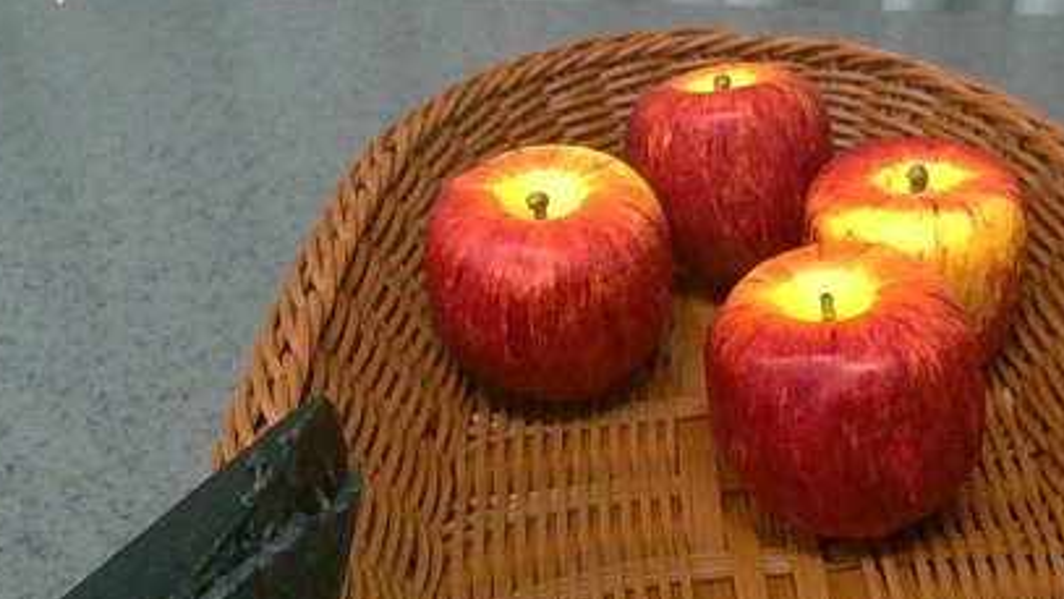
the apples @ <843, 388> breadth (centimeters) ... 6.7
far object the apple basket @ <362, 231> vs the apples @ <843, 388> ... apple basket
